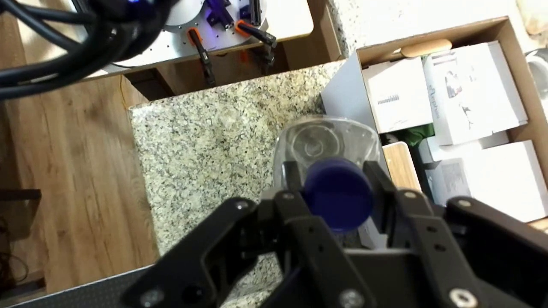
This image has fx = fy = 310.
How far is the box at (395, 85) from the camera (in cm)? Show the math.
Actual span ~ 13.2 cm
Edge pixels: (390, 61), (404, 128)
Apparent span = sqrt((404 - 390)**2 + (128 - 61)**2) = 68 px
Distance from the camera = focal length * actual span / apparent span = 310 * 13.2 / 68 = 60.2 cm
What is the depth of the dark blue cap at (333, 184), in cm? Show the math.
Actual span ~ 3.6 cm
Edge pixels: (321, 160), (356, 228)
Apparent span = sqrt((356 - 321)**2 + (228 - 160)**2) = 76 px
Distance from the camera = focal length * actual span / apparent span = 310 * 3.6 / 76 = 14.7 cm
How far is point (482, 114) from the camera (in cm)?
59.3
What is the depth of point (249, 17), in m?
0.76
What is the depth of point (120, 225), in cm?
148.1
